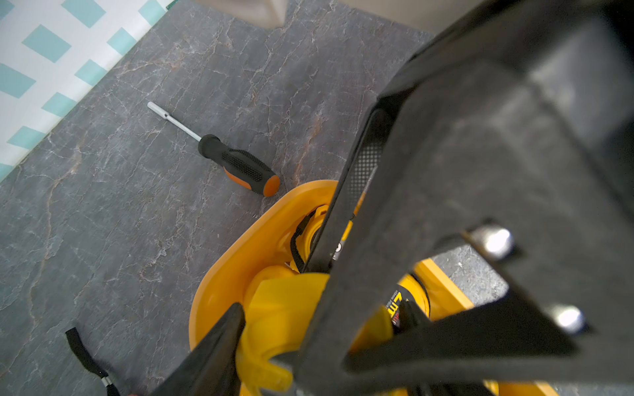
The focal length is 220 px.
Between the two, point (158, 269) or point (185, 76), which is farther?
point (185, 76)

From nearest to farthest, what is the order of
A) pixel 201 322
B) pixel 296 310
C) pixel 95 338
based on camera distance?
pixel 296 310
pixel 201 322
pixel 95 338

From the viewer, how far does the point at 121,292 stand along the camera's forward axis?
236 mm

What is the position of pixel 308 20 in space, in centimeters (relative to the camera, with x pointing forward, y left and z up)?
(27.8, 1.5, 20.1)

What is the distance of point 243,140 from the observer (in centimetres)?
25.4

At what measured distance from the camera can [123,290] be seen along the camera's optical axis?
0.774ft

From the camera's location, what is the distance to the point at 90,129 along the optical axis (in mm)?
283

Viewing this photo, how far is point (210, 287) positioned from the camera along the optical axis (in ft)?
0.535

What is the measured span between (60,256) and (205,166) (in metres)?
0.192

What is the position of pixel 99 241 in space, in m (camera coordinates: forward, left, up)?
(0.251, 0.251, -0.052)

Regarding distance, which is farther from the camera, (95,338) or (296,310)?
(95,338)

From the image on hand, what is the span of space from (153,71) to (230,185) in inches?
7.51

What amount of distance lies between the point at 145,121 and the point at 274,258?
236 mm

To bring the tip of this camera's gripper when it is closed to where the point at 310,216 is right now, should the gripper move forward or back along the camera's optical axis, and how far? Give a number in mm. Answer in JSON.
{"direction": "forward", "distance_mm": 103}

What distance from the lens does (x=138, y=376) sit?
21.6 centimetres

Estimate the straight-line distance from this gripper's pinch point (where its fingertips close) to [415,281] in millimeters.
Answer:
114

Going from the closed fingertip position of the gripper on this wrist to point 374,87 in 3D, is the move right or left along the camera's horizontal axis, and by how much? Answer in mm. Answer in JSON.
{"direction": "right", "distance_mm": 61}

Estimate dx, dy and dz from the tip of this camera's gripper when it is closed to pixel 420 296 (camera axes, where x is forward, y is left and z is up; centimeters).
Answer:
(8.1, -8.0, -2.7)

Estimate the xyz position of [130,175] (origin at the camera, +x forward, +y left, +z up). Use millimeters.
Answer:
(263, 227, 18)

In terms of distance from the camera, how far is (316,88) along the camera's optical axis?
25.7 centimetres

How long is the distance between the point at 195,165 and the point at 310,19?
8.62 inches

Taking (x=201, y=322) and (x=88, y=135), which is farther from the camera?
(x=88, y=135)

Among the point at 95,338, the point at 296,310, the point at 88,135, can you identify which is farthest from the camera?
the point at 88,135

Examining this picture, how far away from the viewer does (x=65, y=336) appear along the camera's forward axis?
22.4 centimetres

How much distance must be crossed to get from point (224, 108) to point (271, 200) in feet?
0.411

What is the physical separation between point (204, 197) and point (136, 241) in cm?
8.8

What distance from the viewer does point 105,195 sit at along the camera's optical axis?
26.2 cm
